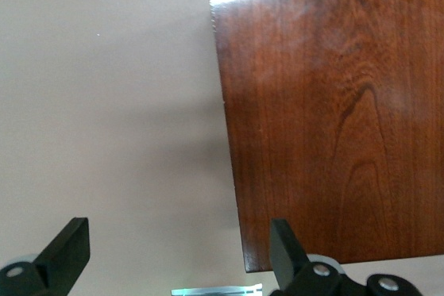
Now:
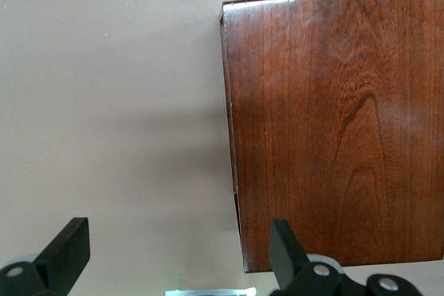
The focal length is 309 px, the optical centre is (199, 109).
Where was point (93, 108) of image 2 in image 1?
[89, 109]
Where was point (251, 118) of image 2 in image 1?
[245, 116]
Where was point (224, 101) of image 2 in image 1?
[220, 97]
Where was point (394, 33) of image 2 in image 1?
[391, 21]
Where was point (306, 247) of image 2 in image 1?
[306, 246]
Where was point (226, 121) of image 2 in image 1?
[225, 118]
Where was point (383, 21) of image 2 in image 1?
[379, 8]
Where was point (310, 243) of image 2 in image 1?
[312, 241]
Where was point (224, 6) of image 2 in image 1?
[211, 1]
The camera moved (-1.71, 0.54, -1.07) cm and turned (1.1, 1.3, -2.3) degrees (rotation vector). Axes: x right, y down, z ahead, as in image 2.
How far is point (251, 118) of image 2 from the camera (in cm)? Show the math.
Match in image 1: (245, 116)
Lens distortion: small
With the camera's turn undone = (245, 116) rotated by (-1.1, -1.3, 2.3) degrees = (237, 124)
Disparity in x = 237 − 251 = -14 px
Pixels from centre = 237 − 199 = 38 px
Depth = (focal length × move right − pixels from centre × move ahead) / disparity = (309 × (-1.71) − 38 × (-1.07)) / (-14) = (-528.39 − (-40.66)) / (-14) = -487.73 / (-14) = 34.8 cm
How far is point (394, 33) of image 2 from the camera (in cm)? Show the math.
Match in image 1: (391, 21)
Lens distortion: small
With the camera's turn undone = (391, 21) rotated by (-1.1, -1.3, 2.3) degrees = (384, 36)
Disparity in x = 384 − 394 = -10 px
Pixels from centre = 384 − 199 = 185 px
Depth = (focal length × move right − pixels from centre × move ahead) / disparity = (309 × (-1.71) − 185 × (-1.07)) / (-10) = (-528.39 − (-197.95)) / (-10) = -330.44 / (-10) = 33.0 cm
